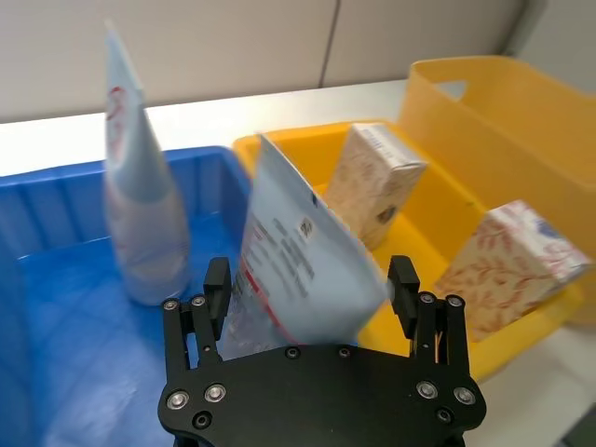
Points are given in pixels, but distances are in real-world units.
Measure point column 310, row 421 to point column 373, row 182, straight line.
22.1 cm

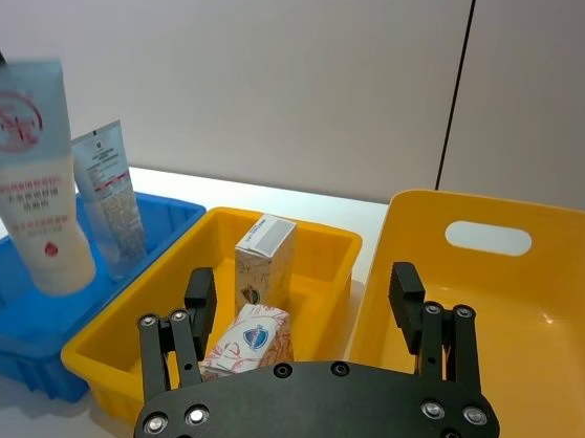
Measure point column 506, row 407 to point column 133, row 420, straight line.
30.9 cm

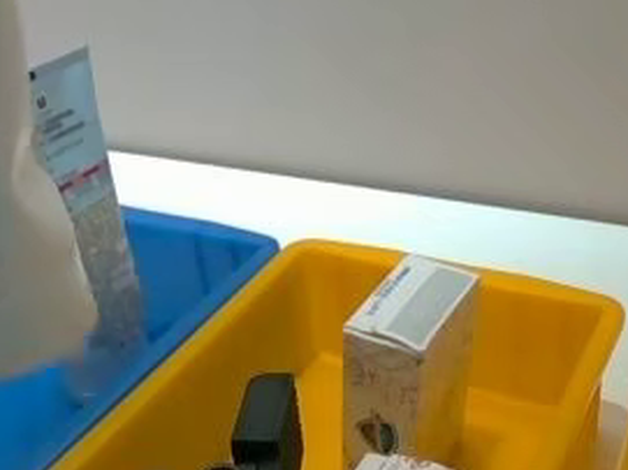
Measure point column 413, row 448 to point column 411, row 378, straight line.
3.4 cm

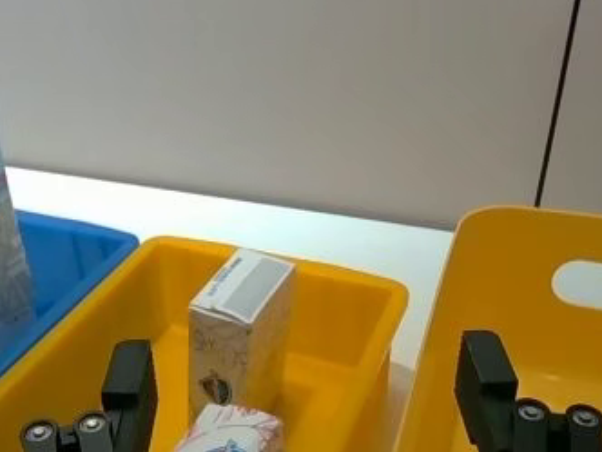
Measure point column 107, row 29 to point column 443, row 374, straight line.
42.5 cm

